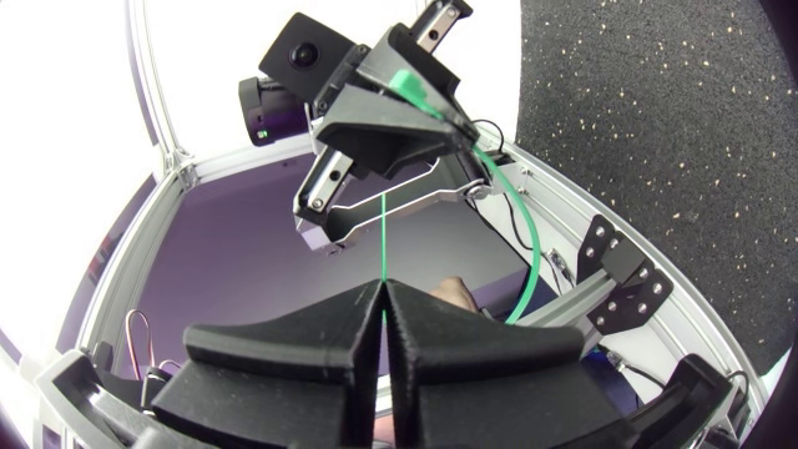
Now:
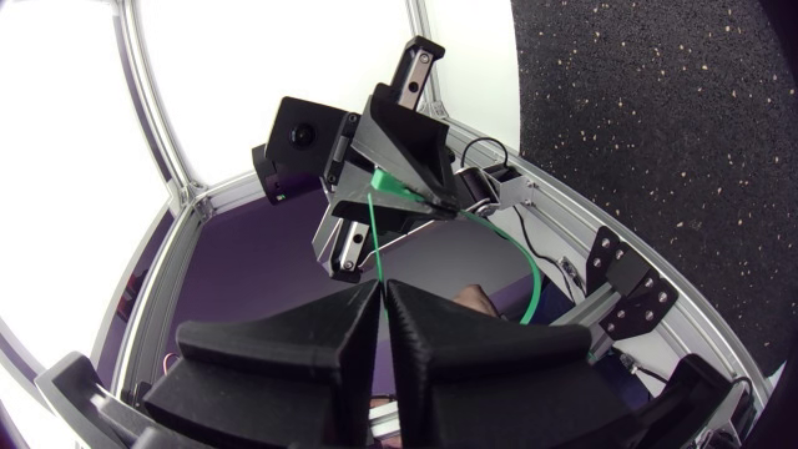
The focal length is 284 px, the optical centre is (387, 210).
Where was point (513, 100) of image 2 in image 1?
[512, 88]
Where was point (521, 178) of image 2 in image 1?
[515, 165]
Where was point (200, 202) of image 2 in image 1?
[184, 169]
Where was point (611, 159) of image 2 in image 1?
[609, 148]
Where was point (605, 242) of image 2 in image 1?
[599, 231]
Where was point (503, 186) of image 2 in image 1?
[496, 170]
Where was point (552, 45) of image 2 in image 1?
[558, 35]
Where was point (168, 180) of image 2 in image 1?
[155, 144]
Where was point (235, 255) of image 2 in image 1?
[214, 233]
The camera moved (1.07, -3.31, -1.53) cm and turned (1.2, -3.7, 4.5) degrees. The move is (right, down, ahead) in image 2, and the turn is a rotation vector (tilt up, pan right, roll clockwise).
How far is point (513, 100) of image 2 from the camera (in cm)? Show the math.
Match in image 1: (512, 88)
Lens distortion: too large to triangulate
Estimated depth ~ 46.6 cm
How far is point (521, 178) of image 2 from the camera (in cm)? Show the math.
Match in image 1: (515, 165)
Lens distortion: too large to triangulate
Estimated depth ~ 45.6 cm
